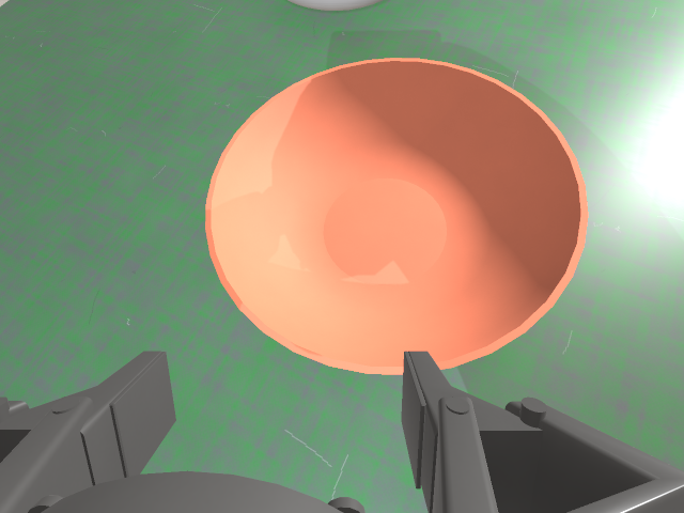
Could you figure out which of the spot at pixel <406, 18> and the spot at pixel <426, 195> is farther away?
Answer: the spot at pixel <406, 18>
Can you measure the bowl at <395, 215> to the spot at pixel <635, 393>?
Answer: about 15.4 cm
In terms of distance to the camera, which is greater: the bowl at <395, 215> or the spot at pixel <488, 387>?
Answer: the bowl at <395, 215>
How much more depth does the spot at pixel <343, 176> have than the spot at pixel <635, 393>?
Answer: about 6.9 cm
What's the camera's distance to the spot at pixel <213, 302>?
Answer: about 21.3 cm
